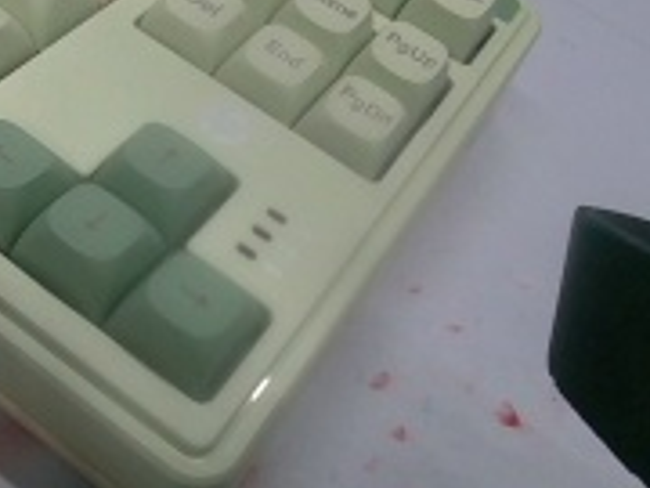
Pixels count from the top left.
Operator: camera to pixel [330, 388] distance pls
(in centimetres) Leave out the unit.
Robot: 15
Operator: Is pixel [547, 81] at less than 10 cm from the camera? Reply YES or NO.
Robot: NO.
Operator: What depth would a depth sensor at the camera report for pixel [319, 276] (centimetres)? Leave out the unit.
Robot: 13
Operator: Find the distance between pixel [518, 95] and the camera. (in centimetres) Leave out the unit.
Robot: 24
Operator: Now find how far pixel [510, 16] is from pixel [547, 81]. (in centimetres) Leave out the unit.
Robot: 5
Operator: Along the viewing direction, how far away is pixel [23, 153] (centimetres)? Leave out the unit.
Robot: 12
